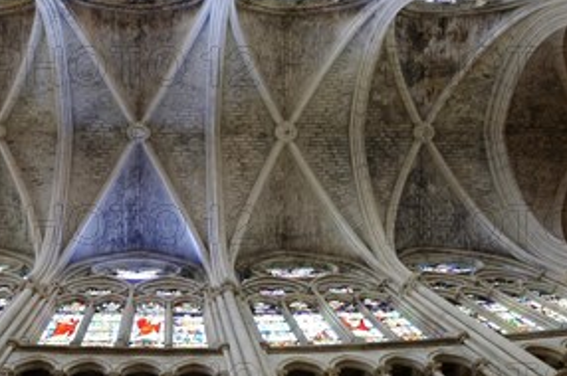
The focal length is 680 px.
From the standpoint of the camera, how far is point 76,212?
16.4 meters

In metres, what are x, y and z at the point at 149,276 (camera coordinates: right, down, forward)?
(-3.10, 2.02, 15.73)

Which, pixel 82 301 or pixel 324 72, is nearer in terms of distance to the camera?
pixel 82 301

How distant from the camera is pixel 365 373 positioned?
33.3 ft

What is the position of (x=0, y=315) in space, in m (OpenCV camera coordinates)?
(-4.55, 2.07, 10.75)

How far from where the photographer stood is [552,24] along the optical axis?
15503mm

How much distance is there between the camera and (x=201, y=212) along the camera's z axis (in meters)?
16.8

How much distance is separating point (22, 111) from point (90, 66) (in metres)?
2.12

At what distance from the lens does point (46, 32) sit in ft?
50.8

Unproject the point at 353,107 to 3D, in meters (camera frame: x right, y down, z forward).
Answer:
(1.70, -2.02, 17.28)

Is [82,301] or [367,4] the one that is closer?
[82,301]

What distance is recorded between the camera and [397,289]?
557 inches

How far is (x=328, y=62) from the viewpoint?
54.6ft

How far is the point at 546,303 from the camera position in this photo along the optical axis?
1362cm

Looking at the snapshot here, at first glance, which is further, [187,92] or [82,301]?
[187,92]

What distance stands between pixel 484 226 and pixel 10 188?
11.7 metres

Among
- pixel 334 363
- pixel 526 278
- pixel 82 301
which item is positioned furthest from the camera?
pixel 526 278

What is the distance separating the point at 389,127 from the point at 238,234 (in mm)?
4726

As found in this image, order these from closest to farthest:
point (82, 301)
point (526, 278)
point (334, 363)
point (334, 363)
point (82, 301)
point (526, 278)

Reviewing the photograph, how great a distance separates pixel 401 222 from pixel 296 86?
434 centimetres

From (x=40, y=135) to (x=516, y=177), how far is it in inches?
473

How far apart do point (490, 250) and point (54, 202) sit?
10535mm

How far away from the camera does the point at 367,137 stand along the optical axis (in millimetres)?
17693
